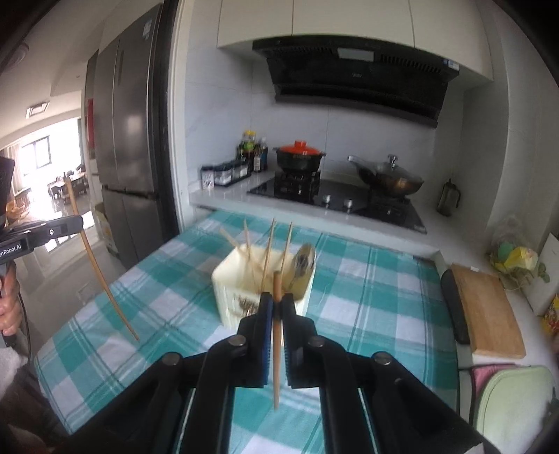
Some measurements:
In the real world, how long is the red-lidded pot? Use m.
=> 0.209 m.
Of the red-lidded pot and the metal spoon, which sits deeper in the scene?
=> The red-lidded pot.
What distance separates the wok at (x=387, y=177) from the camera? Use m.
=> 0.716 m.
